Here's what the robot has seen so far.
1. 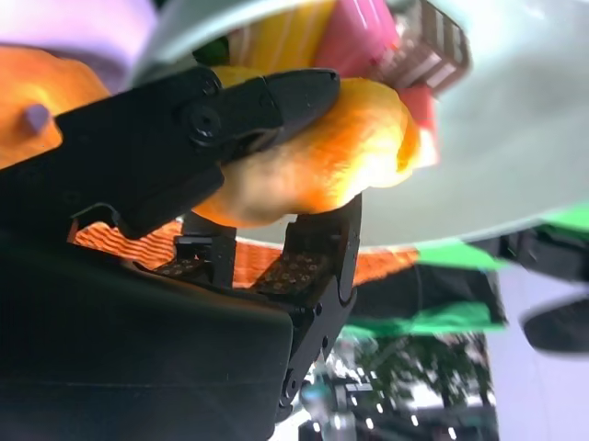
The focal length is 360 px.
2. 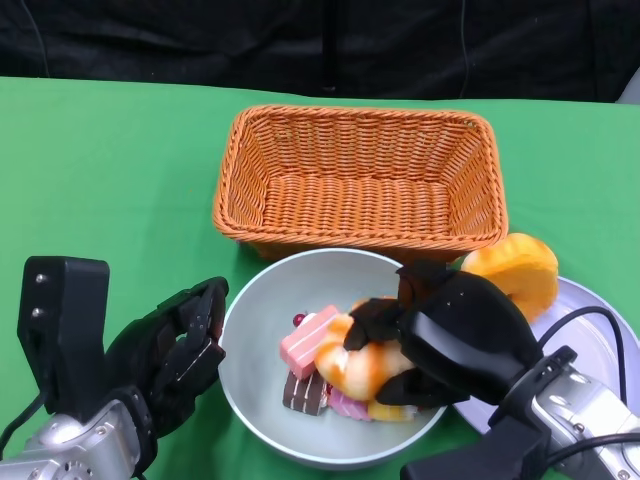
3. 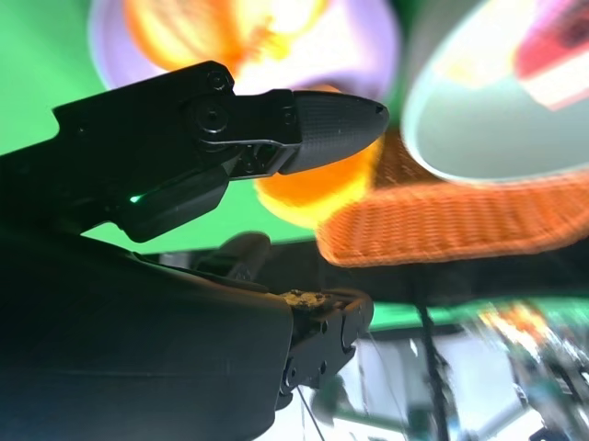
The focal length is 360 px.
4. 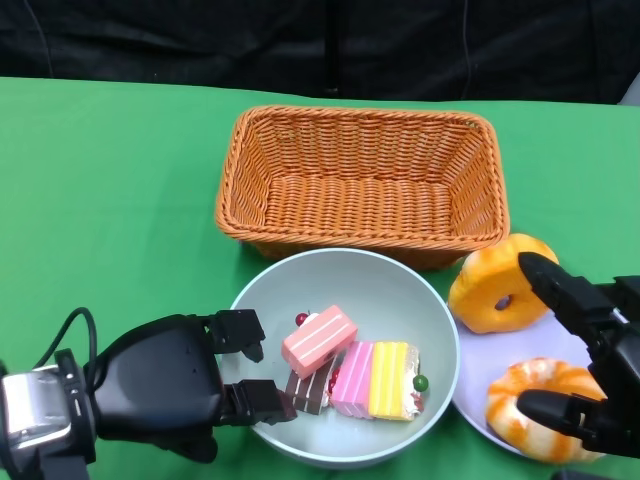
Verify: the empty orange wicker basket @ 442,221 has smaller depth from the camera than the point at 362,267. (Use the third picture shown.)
Yep.
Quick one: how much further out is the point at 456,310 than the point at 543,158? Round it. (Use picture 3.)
Approximately 26 in.
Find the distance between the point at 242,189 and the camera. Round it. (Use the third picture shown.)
Approximately 16 in.
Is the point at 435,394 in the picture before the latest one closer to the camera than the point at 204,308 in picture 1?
Nope.
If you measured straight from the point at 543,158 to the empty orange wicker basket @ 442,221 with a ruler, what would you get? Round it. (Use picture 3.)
Approximately 7 in.
